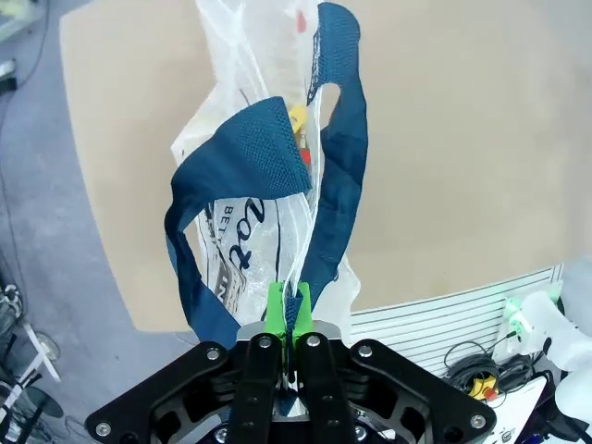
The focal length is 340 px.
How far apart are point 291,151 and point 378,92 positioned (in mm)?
390

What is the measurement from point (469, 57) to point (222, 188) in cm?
49.7

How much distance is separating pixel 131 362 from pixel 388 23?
6.937ft

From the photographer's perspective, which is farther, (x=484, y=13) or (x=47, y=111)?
(x=47, y=111)

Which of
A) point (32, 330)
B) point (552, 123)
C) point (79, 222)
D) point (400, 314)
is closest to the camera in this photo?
point (552, 123)

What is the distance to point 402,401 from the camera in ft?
0.28

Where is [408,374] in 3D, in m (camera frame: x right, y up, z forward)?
(0.034, -0.044, 0.090)

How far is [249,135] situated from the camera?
12.3 centimetres

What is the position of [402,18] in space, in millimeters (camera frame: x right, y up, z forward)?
(159, 307, 411)

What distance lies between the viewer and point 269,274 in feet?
0.49

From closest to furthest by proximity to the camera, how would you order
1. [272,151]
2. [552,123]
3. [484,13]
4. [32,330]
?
[272,151], [484,13], [552,123], [32,330]

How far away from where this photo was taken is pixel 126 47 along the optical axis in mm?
404

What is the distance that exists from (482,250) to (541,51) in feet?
1.31

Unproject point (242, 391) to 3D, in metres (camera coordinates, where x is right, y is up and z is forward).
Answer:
(-0.014, -0.044, 0.081)

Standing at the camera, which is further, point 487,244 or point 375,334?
point 375,334

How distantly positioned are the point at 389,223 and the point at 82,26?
23.52 inches

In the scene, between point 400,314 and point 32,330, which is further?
point 32,330

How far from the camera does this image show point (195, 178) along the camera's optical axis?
5.42 inches

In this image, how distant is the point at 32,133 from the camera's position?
4.005ft

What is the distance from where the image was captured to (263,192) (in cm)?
13.2

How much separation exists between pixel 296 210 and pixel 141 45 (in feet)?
1.44

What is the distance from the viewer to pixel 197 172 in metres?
0.14

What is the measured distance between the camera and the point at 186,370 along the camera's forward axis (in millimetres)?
92
